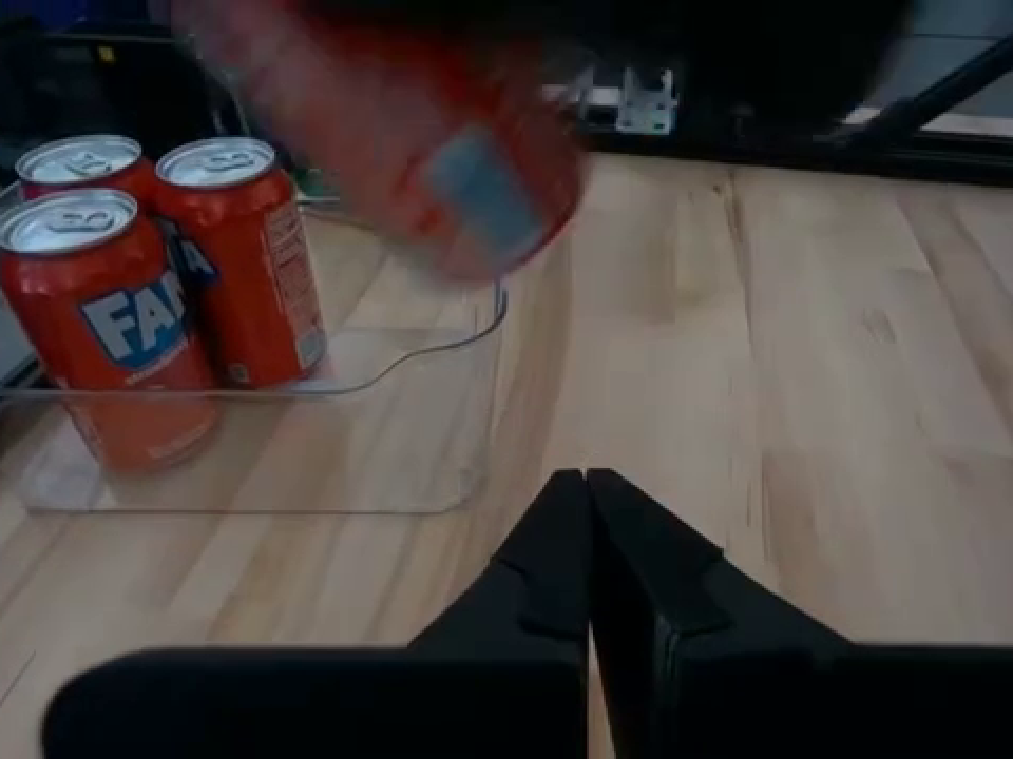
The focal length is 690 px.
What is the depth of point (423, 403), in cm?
37.9
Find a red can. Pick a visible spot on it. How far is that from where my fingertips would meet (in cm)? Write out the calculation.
Where the fingertips would meet: at (577, 505), depth ≈ 11.0 cm
Red can: at (228, 199), depth ≈ 30.3 cm
Forward = object depth − fingertip depth = 30.3 − 11.0 = 19.3 cm
Right of the fingertips ≈ -13.7 cm
Down from the fingertips ≈ -10.2 cm
Total distance = √(forward² + right² + down²) = √(19.3² + (-13.7)² + (-10.2)²) = 25.8 cm
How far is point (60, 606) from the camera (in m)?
0.281
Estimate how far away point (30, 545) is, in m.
0.304
